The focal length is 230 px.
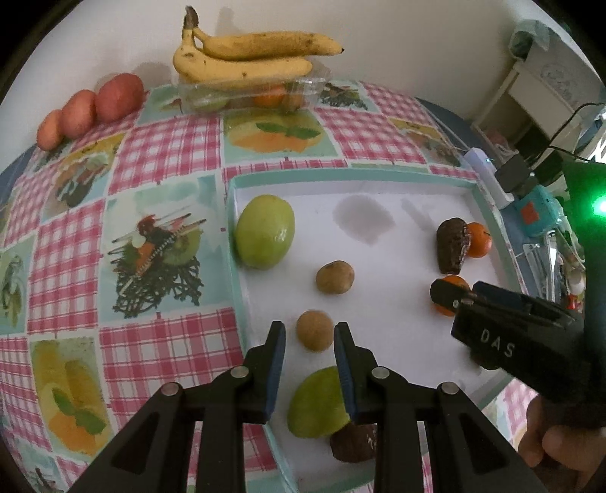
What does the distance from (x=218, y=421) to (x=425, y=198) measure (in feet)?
0.885

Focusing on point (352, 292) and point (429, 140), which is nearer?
point (352, 292)

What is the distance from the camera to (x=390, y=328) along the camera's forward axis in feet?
0.554

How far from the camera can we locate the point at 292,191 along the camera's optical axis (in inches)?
7.38

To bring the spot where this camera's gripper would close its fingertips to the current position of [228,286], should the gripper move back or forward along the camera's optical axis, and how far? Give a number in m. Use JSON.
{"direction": "forward", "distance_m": 0.029}

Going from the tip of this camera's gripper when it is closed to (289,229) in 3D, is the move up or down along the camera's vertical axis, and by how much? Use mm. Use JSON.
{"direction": "up", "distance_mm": 59}

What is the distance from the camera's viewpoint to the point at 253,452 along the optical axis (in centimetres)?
12.0

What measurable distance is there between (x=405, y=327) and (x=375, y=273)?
0.165 ft

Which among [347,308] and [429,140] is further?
[429,140]

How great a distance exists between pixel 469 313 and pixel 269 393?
0.099 metres

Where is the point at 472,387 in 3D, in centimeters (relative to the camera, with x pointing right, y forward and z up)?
(16.4, 16.4, -12.0)

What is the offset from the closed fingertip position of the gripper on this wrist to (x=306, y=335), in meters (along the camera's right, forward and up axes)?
(0.000, 0.016, -0.010)

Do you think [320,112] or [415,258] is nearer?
[415,258]

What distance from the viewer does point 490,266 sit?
8.74 inches

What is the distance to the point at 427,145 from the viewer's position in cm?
28.0

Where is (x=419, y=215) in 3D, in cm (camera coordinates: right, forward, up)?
(11.8, 21.8, 5.3)

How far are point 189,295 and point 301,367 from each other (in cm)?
9.4

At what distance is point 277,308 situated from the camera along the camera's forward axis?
0.519ft

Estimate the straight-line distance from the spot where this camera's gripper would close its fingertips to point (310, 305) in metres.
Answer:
0.034

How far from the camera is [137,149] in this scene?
0.596 feet

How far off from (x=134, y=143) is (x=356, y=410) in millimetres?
310

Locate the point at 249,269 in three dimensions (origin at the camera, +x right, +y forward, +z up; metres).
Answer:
(-0.042, 0.163, -0.002)

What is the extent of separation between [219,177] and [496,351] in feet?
0.756

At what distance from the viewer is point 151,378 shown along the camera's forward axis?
123 mm

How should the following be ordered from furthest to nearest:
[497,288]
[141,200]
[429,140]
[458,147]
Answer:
[458,147]
[429,140]
[141,200]
[497,288]

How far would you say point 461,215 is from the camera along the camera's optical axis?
23.8 centimetres

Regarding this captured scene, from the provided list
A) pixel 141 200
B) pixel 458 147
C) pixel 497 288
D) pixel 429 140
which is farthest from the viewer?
pixel 458 147
